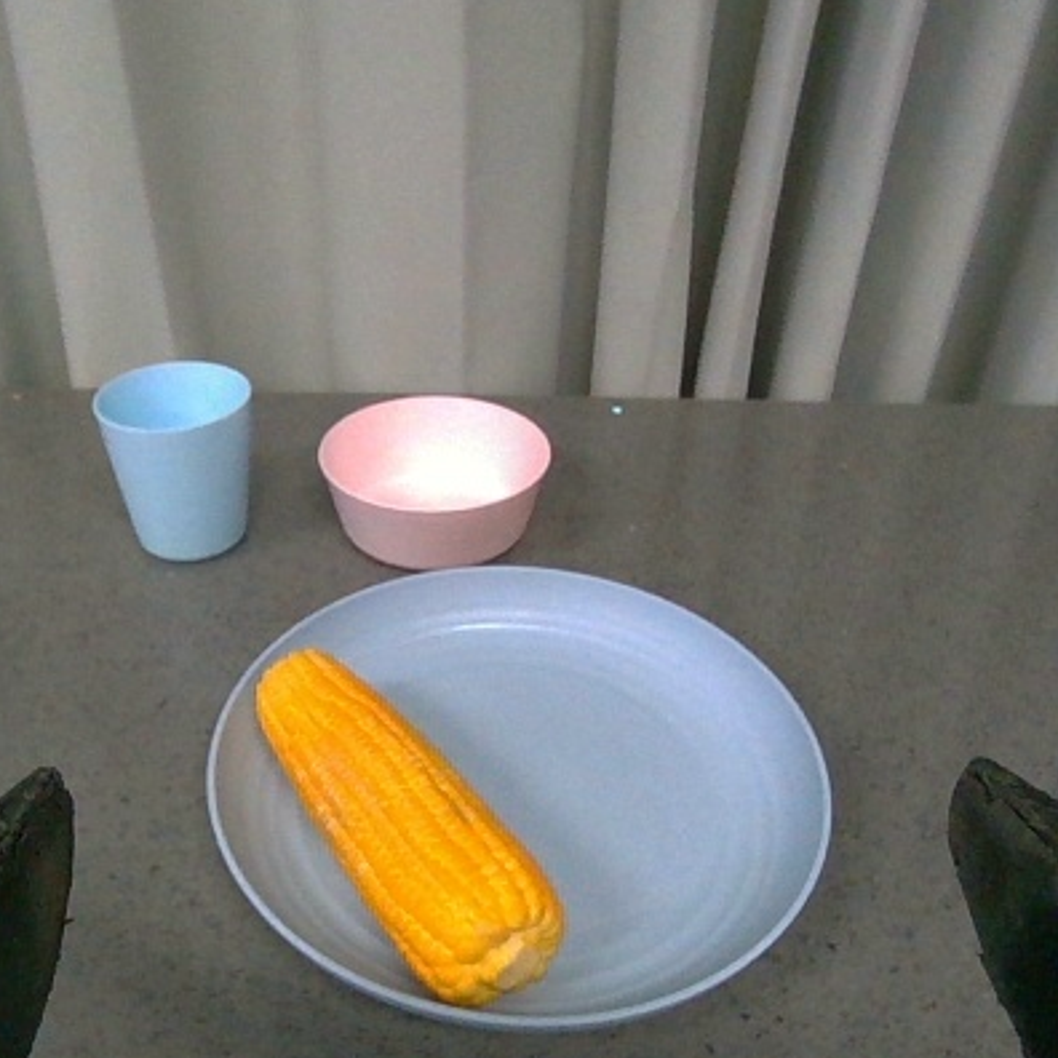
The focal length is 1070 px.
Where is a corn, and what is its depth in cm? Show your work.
Location: (407, 821)
Edges: (343, 865), (466, 780)
Apparent span = √((466 - 343)² + (865 - 780)²) = 150 px
Actual span ≈ 4.9 cm
Distance from the camera = focal length · actual span / apparent span = 1070 · 4.9 / 150 = 35.0 cm
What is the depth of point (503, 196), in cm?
63.8
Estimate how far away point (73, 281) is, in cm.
67.4
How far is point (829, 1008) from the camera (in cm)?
33.6
